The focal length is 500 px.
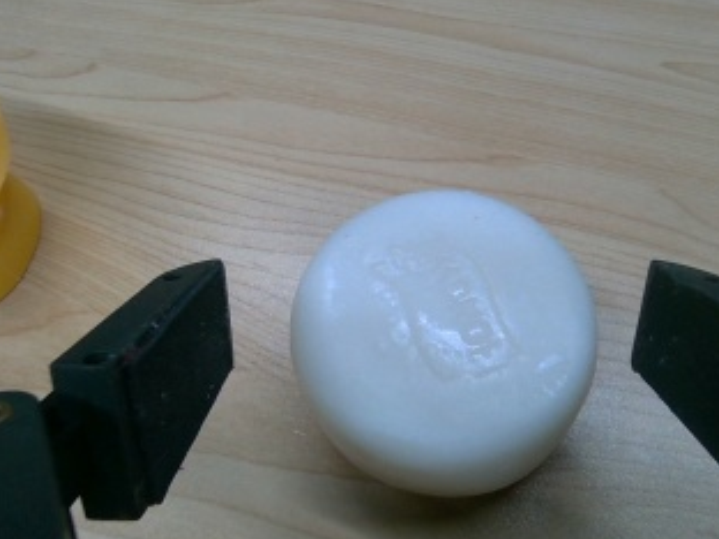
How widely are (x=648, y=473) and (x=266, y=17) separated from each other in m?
0.220

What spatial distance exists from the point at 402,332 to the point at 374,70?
0.432 feet

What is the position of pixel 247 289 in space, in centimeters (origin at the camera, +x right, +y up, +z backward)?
(-3.3, -0.6, -15.1)

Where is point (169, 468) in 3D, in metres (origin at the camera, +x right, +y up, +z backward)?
(-0.027, -0.029, -0.074)

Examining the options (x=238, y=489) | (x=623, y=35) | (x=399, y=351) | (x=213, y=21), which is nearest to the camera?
(x=399, y=351)

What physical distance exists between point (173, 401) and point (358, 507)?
0.062 meters

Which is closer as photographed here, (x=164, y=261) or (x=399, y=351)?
(x=399, y=351)

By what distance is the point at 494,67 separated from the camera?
0.619 ft

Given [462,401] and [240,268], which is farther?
[240,268]

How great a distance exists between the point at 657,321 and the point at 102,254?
156 millimetres

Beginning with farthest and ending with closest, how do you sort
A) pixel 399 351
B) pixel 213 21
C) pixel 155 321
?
pixel 213 21
pixel 399 351
pixel 155 321

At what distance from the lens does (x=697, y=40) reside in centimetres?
18.4

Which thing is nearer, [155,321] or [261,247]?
[155,321]

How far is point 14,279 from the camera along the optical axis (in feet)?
0.524

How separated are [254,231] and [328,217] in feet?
0.078

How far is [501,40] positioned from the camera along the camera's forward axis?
0.196 metres

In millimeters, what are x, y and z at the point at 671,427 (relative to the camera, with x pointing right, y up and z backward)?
(77, -39, -117)

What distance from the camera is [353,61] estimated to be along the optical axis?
0.199 metres

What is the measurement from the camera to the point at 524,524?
0.111 m

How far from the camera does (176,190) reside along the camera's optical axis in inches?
6.86

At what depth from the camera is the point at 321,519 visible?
117 mm

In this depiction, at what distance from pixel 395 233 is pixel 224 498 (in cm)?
7.6

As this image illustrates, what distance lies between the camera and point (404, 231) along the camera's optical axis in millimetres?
110
